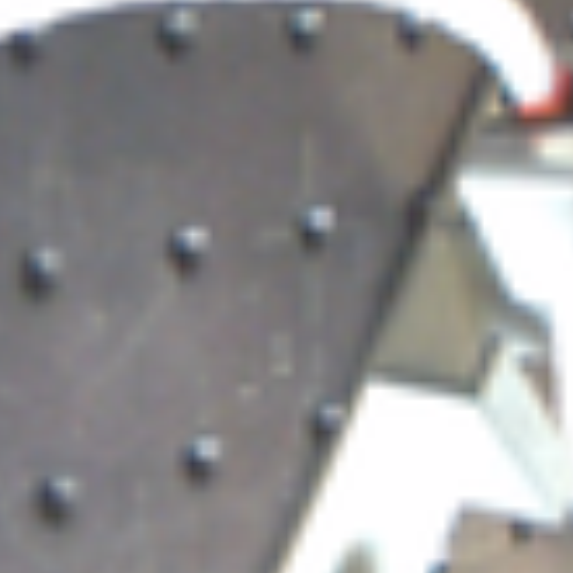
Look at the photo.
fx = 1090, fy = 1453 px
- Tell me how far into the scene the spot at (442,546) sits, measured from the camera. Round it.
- 20 cm
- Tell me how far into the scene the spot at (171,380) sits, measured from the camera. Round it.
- 16 cm
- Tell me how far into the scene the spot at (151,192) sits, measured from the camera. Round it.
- 16 cm
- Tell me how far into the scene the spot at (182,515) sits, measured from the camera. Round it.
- 16 cm
